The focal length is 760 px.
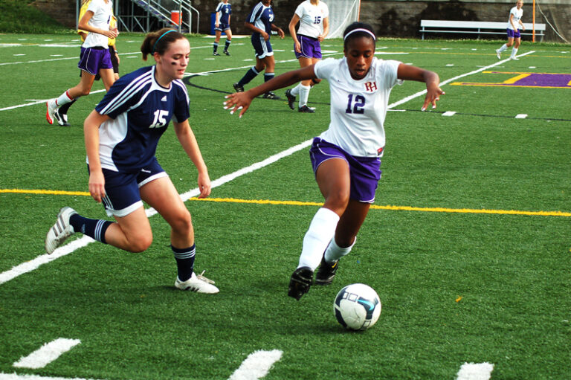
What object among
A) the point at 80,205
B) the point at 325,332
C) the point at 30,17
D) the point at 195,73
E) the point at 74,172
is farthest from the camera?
the point at 30,17

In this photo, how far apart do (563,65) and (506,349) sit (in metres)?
22.5

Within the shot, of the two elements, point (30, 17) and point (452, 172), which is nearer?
point (452, 172)

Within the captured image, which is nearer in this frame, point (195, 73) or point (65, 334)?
point (65, 334)

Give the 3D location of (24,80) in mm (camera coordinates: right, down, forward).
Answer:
(-5754, -2407, 16812)

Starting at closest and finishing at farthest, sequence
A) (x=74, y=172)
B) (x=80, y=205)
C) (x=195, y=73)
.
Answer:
1. (x=80, y=205)
2. (x=74, y=172)
3. (x=195, y=73)

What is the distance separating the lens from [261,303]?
15.2 ft

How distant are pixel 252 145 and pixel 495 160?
3.04m

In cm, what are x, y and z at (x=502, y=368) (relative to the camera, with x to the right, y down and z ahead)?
(107, 88, 375)

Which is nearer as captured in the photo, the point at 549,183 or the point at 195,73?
the point at 549,183

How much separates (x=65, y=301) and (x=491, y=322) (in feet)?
8.26

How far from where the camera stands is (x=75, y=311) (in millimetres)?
4430

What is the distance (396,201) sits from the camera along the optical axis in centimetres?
720

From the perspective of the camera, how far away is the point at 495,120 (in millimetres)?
12289

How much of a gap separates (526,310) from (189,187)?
13.1 feet

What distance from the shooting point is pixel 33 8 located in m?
40.4

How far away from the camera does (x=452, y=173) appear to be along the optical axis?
8.41 meters

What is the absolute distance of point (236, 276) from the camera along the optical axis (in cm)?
514

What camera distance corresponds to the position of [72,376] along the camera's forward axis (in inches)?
141

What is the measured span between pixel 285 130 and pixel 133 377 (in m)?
7.75

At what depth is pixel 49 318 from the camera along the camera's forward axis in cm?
432

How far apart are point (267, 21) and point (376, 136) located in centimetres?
1031

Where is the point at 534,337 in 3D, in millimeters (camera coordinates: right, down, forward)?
(1347, 798, 4137)
